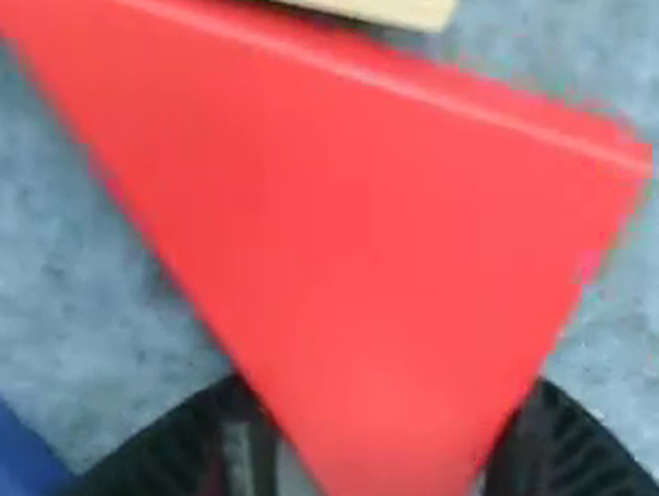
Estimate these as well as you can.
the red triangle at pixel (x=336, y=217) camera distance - 97 mm.
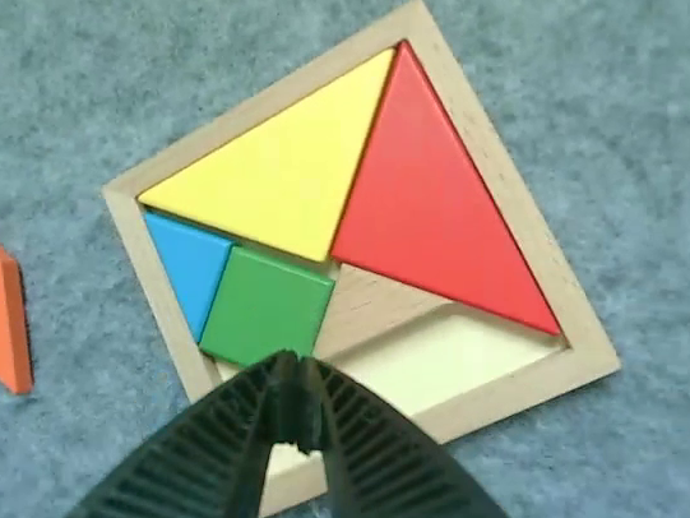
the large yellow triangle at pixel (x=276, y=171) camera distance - 177 mm.
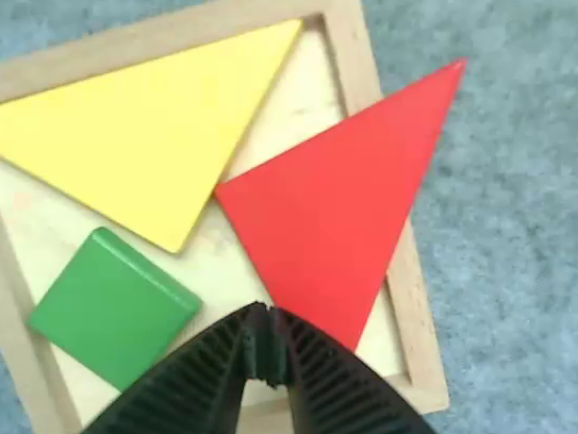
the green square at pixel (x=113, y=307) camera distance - 131 mm.
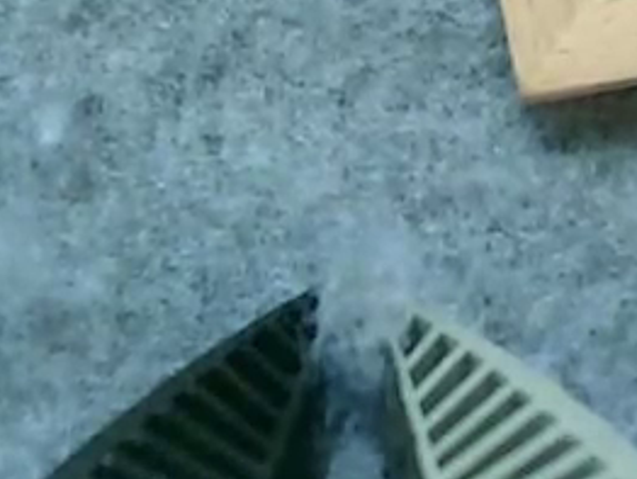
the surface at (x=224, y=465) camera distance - 103 mm.
